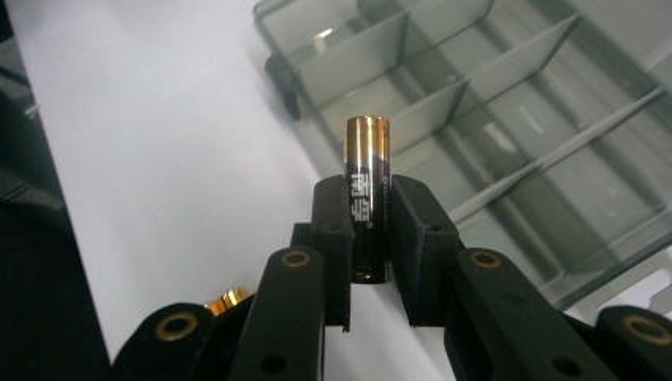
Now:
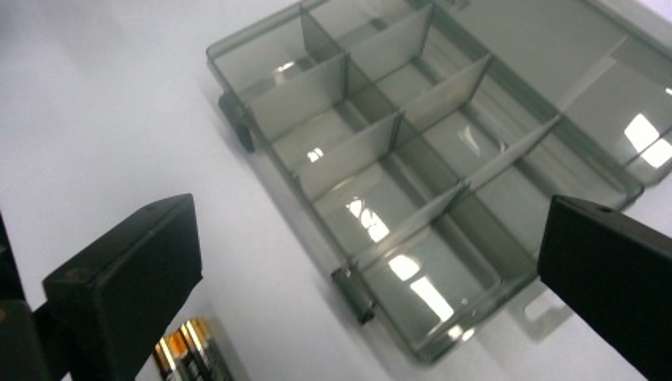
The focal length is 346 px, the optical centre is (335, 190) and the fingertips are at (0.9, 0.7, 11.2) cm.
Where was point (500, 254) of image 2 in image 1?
[564, 243]
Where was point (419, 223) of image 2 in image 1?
[478, 204]
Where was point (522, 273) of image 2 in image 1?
[593, 268]
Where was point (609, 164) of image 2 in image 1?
out of view
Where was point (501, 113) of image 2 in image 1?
[579, 84]
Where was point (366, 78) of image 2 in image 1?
[427, 41]
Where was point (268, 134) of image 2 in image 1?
[317, 100]
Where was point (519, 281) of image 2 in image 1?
[593, 277]
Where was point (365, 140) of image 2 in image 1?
[421, 111]
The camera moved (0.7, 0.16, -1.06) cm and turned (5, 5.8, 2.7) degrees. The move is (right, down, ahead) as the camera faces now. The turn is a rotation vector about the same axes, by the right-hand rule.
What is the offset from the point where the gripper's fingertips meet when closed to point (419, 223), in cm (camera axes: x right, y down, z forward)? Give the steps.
In image 1: (478, 204)
Lens distortion: small
Without the rotation = (478, 204) rotated by (-5, -5.8, -2.7) degrees = (440, 228)
Disparity in x = 440 - 419 = 21 px
Pixels from centre = 440 - 335 = 105 px
Depth = (focal length * move right - pixels from centre * move ahead) / disparity = (346 * 0.7 - 105 * (-1.06)) / 21 = (242.2 - (-111.3)) / 21 = 353.5 / 21 = 16.8 cm
Right of the camera = (x - centre x) * depth / focal length = (419 - 335) * 16.8 / 346 = 4.1 cm
Down from the camera = (y - centre y) * depth / focal length = (223 - 190) * 16.8 / 346 = 1.6 cm
Offset = (right, down, depth) - fingertips = (4.1, 1.6, 16.8) - (0.9, 0.7, 11.2) = (3.2, 0.9, 5.6) cm
Between the fingers? no
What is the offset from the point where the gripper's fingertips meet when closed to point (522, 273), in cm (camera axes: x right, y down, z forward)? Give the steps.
In image 1: (593, 268)
Lens distortion: small
Without the rotation = (593, 268) rotated by (-5, -5.8, -2.7) degrees = (551, 283)
Disparity in x = 551 - 522 = 29 px
Pixels from centre = 551 - 335 = 216 px
Depth = (focal length * move right - pixels from centre * move ahead) / disparity = (346 * 0.7 - 216 * (-1.06)) / 29 = (242.2 - (-228.96)) / 29 = 471.16 / 29 = 16.2 cm
Right of the camera = (x - centre x) * depth / focal length = (522 - 335) * 16.2 / 346 = 8.8 cm
Down from the camera = (y - centre y) * depth / focal length = (273 - 190) * 16.2 / 346 = 3.9 cm
Offset = (right, down, depth) - fingertips = (8.8, 3.9, 16.2) - (0.9, 0.7, 11.2) = (7.9, 3.2, 5.0) cm
Between the fingers? no
